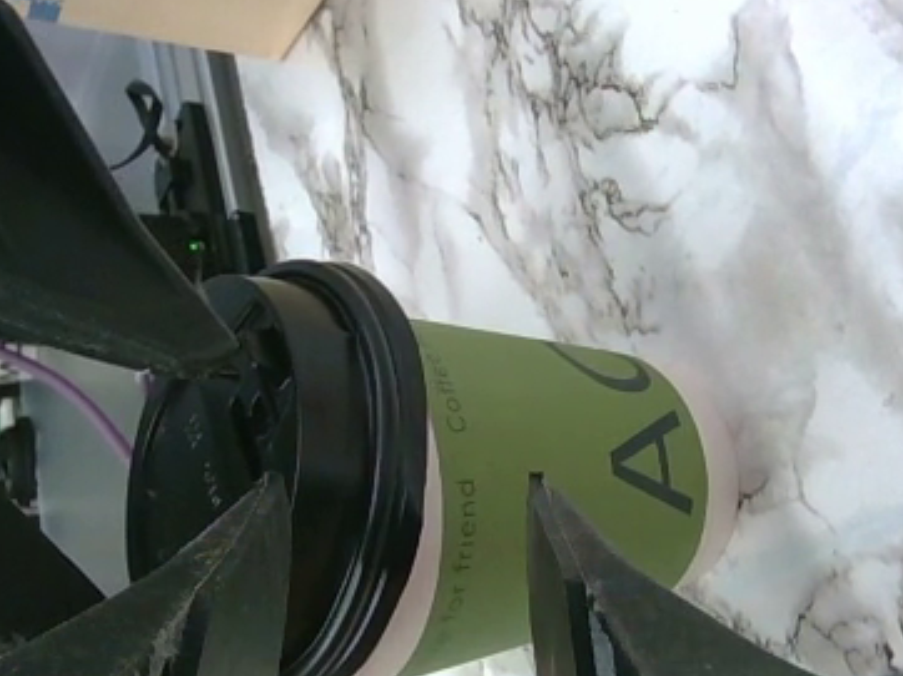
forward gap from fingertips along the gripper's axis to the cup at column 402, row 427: 2 cm
